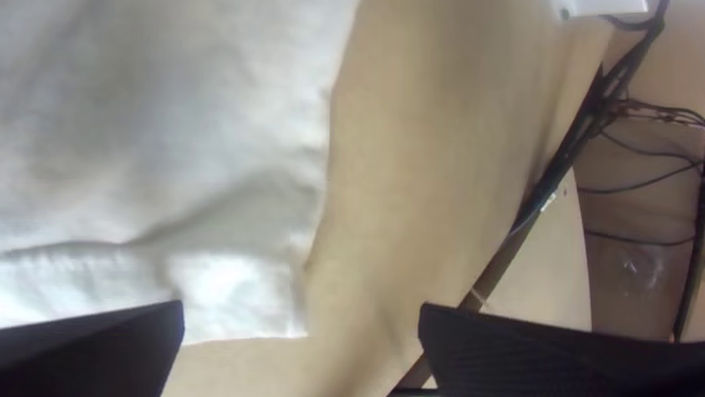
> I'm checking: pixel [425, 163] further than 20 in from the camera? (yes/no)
no
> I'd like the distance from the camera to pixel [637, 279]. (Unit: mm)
566 mm
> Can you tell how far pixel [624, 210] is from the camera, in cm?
56.5 cm
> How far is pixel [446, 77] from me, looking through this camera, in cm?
16.8 cm
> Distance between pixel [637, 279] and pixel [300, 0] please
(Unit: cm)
67.4 cm
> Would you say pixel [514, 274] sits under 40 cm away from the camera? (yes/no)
yes
